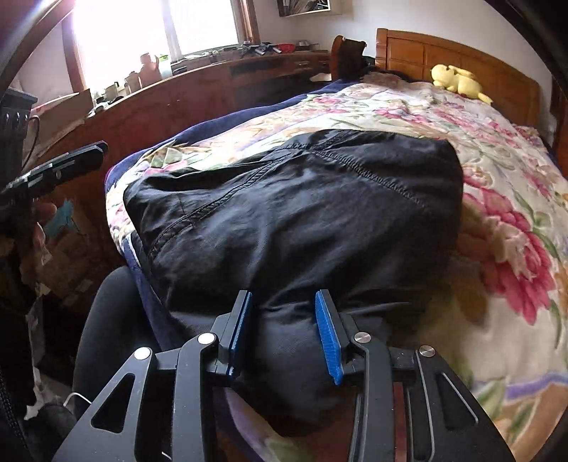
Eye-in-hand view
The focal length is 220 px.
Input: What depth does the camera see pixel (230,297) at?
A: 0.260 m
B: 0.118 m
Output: B
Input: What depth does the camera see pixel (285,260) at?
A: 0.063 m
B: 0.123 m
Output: B
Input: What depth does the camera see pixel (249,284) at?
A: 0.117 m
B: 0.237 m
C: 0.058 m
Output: A
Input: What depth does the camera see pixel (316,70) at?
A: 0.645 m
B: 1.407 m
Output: B
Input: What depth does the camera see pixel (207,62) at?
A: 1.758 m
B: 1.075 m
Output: B
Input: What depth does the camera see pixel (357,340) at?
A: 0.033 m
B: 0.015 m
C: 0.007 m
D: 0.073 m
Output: D
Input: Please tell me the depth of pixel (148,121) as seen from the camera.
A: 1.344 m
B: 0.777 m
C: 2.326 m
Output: B
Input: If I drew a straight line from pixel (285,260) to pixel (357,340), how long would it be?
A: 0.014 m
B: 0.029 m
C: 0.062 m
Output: C
